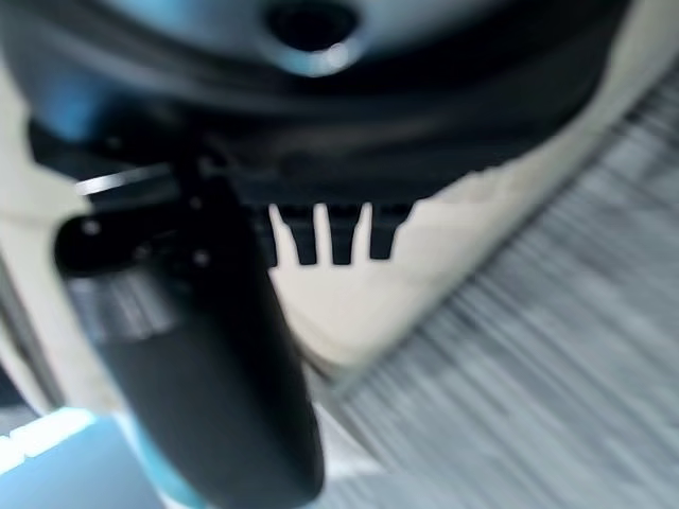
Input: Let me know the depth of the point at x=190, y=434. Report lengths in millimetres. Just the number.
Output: 62
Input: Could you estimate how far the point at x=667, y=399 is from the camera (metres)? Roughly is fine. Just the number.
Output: 0.29
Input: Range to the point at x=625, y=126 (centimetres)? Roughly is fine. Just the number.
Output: 23
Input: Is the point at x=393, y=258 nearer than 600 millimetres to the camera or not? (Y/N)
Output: Y
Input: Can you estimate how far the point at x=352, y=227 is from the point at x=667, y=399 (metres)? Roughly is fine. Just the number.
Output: 0.37
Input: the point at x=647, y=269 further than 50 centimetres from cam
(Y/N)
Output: N
